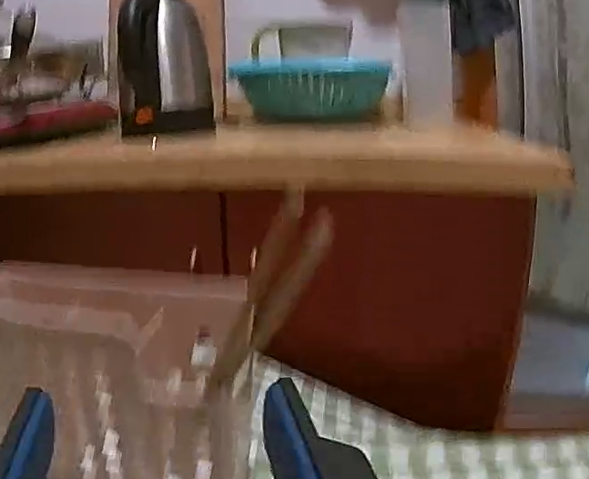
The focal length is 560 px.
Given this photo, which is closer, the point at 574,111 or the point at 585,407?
the point at 574,111

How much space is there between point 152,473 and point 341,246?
387mm

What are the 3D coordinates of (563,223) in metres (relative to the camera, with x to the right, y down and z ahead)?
(0.750, -0.049, 1.418)

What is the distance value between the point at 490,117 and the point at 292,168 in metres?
0.650

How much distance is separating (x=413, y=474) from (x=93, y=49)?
3.642 feet

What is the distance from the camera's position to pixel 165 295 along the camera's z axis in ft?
1.089

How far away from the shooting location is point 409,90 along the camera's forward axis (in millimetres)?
928

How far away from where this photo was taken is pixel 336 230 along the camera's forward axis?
639 millimetres

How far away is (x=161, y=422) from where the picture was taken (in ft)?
0.961

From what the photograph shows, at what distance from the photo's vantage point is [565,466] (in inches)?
14.60

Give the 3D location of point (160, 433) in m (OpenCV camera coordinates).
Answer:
(-0.072, 0.109, 0.296)

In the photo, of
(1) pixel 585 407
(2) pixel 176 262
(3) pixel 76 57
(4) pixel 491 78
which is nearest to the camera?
(2) pixel 176 262

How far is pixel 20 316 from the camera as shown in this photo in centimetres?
28.7

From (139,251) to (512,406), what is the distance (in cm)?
129.5

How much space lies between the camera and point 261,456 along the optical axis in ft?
1.290

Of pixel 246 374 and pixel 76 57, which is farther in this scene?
pixel 76 57

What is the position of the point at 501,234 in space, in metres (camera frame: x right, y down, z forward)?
(0.244, -0.007, 0.623)

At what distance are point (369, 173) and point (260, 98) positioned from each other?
387 mm

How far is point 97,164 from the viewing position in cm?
62.9

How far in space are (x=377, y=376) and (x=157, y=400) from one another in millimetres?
443

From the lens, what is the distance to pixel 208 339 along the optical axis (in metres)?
0.332

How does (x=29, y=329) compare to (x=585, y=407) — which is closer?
(x=29, y=329)

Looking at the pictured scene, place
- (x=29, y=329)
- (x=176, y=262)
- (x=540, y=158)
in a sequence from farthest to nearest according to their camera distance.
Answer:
(x=176, y=262) > (x=540, y=158) > (x=29, y=329)
